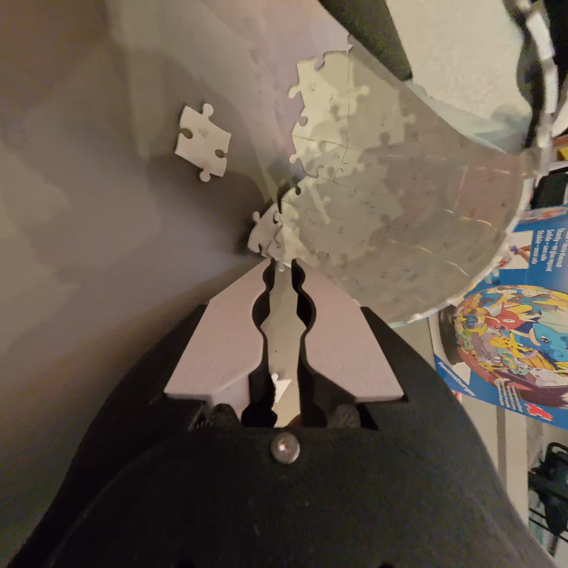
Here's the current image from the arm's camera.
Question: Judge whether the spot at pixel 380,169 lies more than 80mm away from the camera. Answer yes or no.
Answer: Yes

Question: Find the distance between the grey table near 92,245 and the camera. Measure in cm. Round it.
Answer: About 11cm

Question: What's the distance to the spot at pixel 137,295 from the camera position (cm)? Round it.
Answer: About 12cm

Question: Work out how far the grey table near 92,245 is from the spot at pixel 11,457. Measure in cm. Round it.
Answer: About 9cm

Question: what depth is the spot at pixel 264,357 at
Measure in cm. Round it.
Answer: About 7cm

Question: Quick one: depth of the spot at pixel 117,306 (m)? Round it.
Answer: About 0.12m

